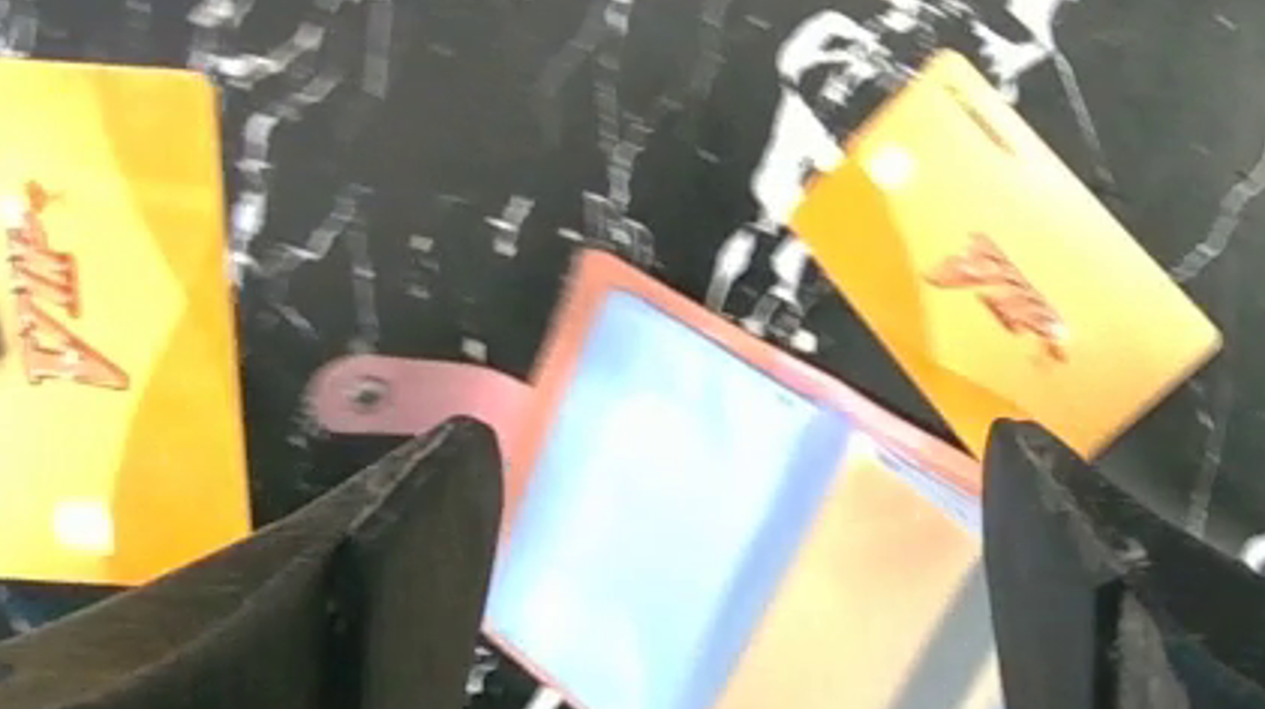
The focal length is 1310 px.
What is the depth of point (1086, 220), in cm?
26.9
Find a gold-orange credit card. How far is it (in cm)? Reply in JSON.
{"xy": [34, 166], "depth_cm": 18.5}
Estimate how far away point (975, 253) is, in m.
0.28
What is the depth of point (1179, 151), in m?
0.26
